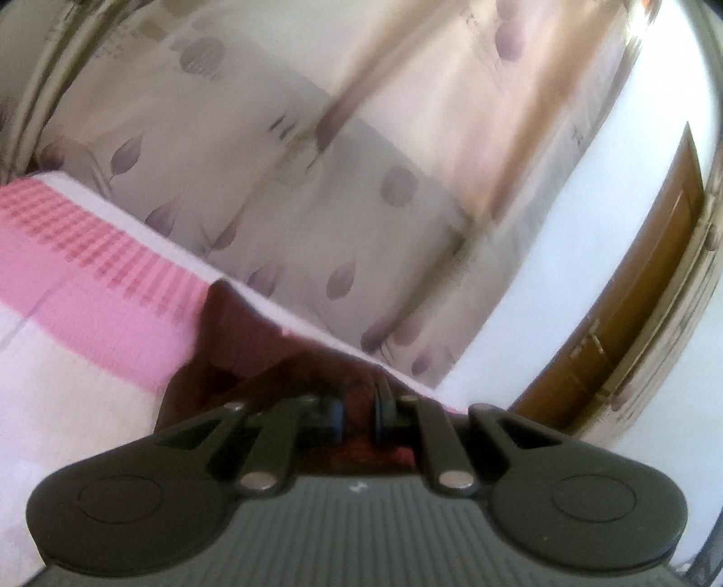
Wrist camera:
Question: How distant is the spot at pixel (589, 414) from the spot at pixel (572, 321), in cm?
Answer: Taking depth into account, the spot at pixel (572, 321) and the spot at pixel (589, 414) are 57.0 centimeters apart.

Question: Check if the spot at pixel (415, 267) is closer to camera than the spot at pixel (572, 321). Write 1 for yes and 0 for no.
Answer: 1

Question: Work out how far the spot at pixel (280, 226) is from the spot at pixel (415, 267). [cm]
Answer: distance from the spot at pixel (280, 226) to the spot at pixel (415, 267) is roughly 29.7 centimeters

Question: From where this photo was taken, how far away is the spot at pixel (527, 405), in cm?
Answer: From the lens, the spot at pixel (527, 405) is about 108.2 centimeters away.

Question: From this vantage point, how far off is the spot at pixel (229, 39), in cm?
Answer: The depth of the spot at pixel (229, 39) is 42.9 centimeters.

Question: Give me the depth of the spot at pixel (589, 414). [cm]
Answer: The spot at pixel (589, 414) is at a depth of 116.7 centimeters.

